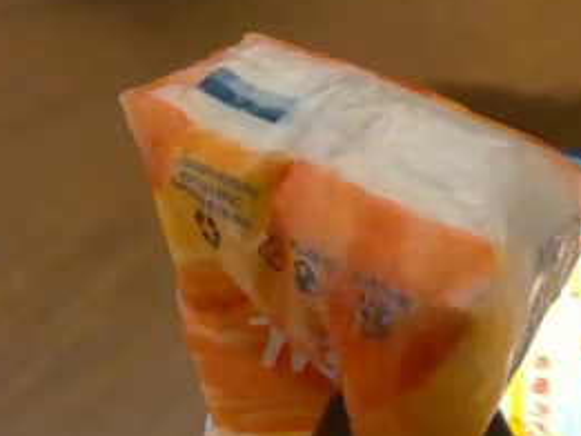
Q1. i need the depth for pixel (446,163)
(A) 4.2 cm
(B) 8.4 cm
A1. (B) 8.4 cm

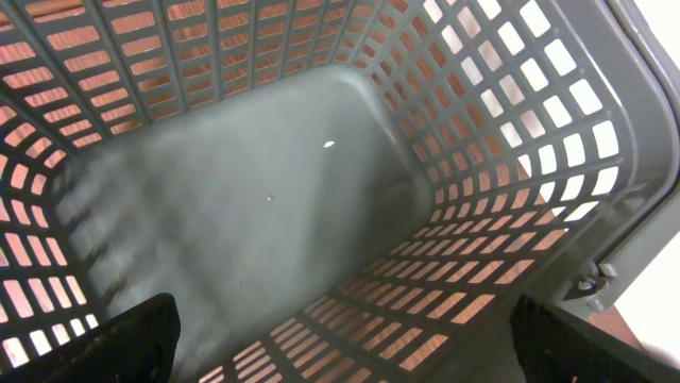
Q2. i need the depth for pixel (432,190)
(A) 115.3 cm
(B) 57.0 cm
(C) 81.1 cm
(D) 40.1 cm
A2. (D) 40.1 cm

